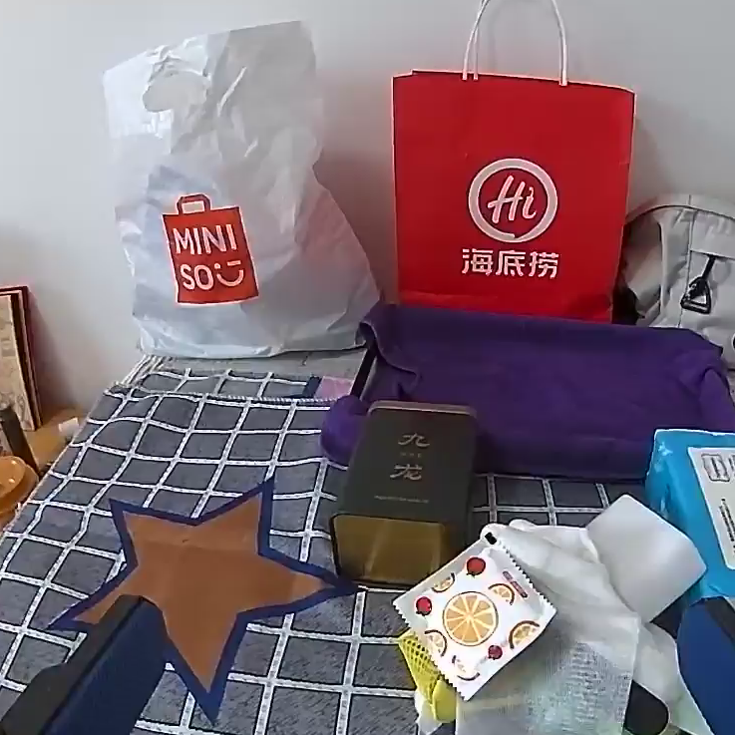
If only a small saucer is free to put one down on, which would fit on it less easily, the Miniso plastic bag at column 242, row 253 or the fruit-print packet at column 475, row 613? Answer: the Miniso plastic bag
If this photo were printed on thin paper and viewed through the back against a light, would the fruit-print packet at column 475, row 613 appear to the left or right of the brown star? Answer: left
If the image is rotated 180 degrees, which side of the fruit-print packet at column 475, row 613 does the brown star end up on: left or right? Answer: right
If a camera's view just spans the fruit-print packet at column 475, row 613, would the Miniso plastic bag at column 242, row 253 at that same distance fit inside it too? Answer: no
